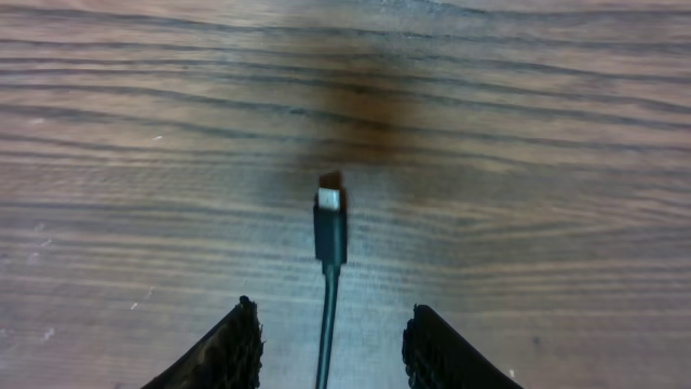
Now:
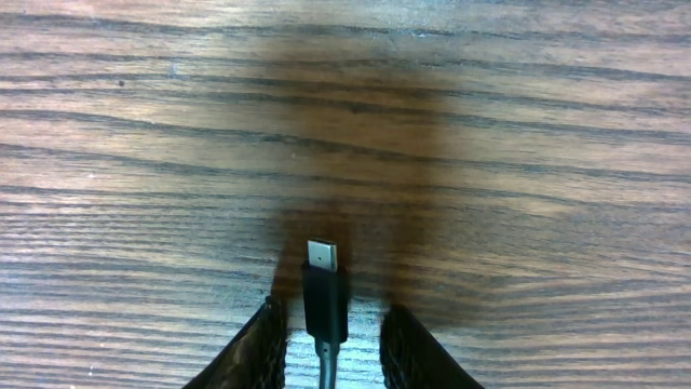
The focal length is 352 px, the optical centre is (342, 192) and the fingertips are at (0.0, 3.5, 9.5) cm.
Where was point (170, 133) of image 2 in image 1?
[220, 106]
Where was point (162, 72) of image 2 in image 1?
[217, 60]
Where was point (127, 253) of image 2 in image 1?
[183, 198]
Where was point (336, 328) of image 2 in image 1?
[341, 254]
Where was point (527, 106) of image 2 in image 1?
[484, 91]
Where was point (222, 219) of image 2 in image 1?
[258, 172]
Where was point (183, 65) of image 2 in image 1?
[232, 54]
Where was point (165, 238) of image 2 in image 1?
[213, 186]
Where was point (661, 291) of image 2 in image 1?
[580, 230]
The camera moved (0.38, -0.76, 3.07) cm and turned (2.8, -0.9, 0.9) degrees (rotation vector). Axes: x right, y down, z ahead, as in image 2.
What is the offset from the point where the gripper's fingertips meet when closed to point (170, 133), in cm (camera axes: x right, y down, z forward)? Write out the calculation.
Match in image 1: (220, 106)
Lens distortion: small
Corrected for the turn = (220, 106) rotated by (-2.8, 0.9, -0.9) degrees = (226, 126)
Disparity in x = 226 − 170 = 56 px
Pixels from centre = 226 − 342 = -116 px
Depth = (focal length × move right − pixels from centre × move ahead) ÷ disparity = (352 × 0.38 − (-116) × 3.07) ÷ 56 = (133.76 − (-356.12)) ÷ 56 = 489.88 ÷ 56 = 8.7 cm
Right of the camera = (x − centre x) × depth ÷ focal length = (170 − 342) × 8.7 ÷ 352 = -4.3 cm
Down from the camera = (y − centre y) × depth ÷ focal length = (133 − 192) × 8.7 ÷ 352 = -1.5 cm
From the fingertips = (right, down, depth) − fingertips = (-4.3, -1.5, 8.7) − (0.0, 3.5, 9.5) = (-4.3, -5.0, -0.8) cm
If I closed now, would that point be between the fingertips? no
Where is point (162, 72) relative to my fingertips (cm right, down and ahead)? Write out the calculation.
Match in image 1: (217, 60)
Lens distortion: small
Corrected for the turn = (217, 60) rotated by (-2.8, 0.9, -0.9) degrees = (223, 82)
Disparity in x = 223 − 162 = 61 px
Pixels from centre = 223 − 342 = -119 px
Depth = (focal length × move right − pixels from centre × move ahead) ÷ disparity = (352 × 0.38 − (-119) × 3.07) ÷ 61 = (133.76 − (-365.33)) ÷ 61 = 499.09 ÷ 61 = 8.2 cm
Right of the camera = (x − centre x) × depth ÷ focal length = (162 − 342) × 8.2 ÷ 352 = -4.2 cm
Down from the camera = (y − centre y) × depth ÷ focal length = (72 − 192) × 8.2 ÷ 352 = -2.8 cm
From the fingertips = (right, down, depth) − fingertips = (-4.2, -2.8, 8.2) − (0.0, 3.5, 9.5) = (-4.2, -6.3, -1.3) cm
If I closed now, would that point be between the fingertips? no
